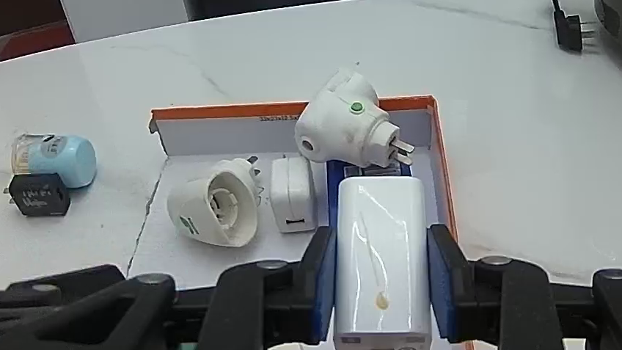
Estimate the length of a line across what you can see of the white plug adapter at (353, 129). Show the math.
True span ≈ 5.9 cm
Opposite edges: (310, 159), (383, 110)
Span in pixels = sqrt((383 - 310)^2 + (159 - 110)^2) = 88 px
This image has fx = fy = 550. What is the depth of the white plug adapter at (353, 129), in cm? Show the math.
Depth = focal length * true span / span in pixels = 550 * 5.9 / 88 = 36.9 cm
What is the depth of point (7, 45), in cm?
211.7
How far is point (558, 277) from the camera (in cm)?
33.6
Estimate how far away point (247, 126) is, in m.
0.426
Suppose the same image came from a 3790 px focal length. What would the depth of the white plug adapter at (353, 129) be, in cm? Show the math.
Depth = focal length * true span / span in pixels = 3790 * 5.9 / 88 = 254.1 cm
